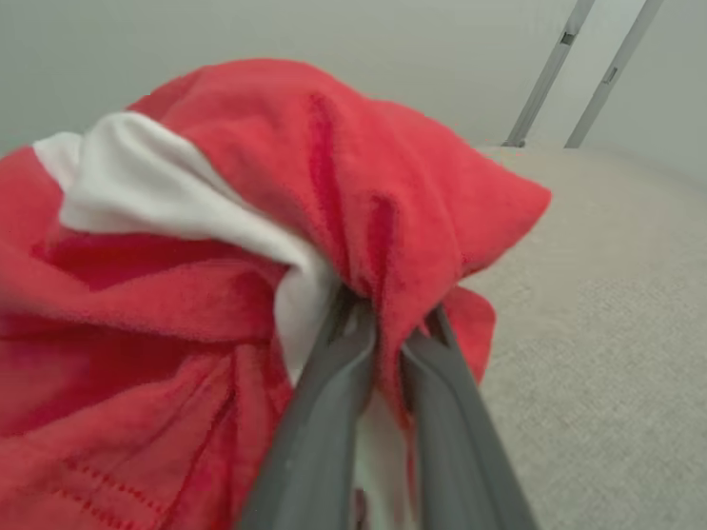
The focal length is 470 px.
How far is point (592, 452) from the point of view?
0.600 feet

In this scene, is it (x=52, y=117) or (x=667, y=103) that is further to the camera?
(x=667, y=103)

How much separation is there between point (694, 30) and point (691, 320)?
23.39 inches

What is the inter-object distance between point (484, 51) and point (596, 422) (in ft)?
2.57

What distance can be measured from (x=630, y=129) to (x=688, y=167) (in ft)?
0.38

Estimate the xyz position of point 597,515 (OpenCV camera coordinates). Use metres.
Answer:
(0.087, 0.090, 0.160)

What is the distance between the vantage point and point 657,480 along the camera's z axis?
0.18 m

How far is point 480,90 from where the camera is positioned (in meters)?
0.89

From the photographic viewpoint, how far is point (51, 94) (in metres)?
0.50

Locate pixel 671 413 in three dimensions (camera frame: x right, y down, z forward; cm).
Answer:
(15.4, 7.3, 21.4)

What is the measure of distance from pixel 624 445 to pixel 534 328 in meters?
0.07

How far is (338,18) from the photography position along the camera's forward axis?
0.64m

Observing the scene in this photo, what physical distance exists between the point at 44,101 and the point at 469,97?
2.312ft

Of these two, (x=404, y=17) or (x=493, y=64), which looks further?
(x=493, y=64)

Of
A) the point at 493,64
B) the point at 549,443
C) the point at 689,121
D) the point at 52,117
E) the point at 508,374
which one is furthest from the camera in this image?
the point at 493,64

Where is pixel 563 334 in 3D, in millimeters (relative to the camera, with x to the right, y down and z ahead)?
(110, 36, 237)

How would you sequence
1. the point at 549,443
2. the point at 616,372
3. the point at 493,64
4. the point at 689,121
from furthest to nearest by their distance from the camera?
the point at 493,64 → the point at 689,121 → the point at 616,372 → the point at 549,443

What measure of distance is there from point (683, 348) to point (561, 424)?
13.3 centimetres

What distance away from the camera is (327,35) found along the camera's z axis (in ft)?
2.12

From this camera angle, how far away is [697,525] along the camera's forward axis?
0.544ft

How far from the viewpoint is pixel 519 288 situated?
0.26 meters

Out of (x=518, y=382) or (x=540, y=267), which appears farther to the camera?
(x=540, y=267)

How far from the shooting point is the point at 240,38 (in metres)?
0.58
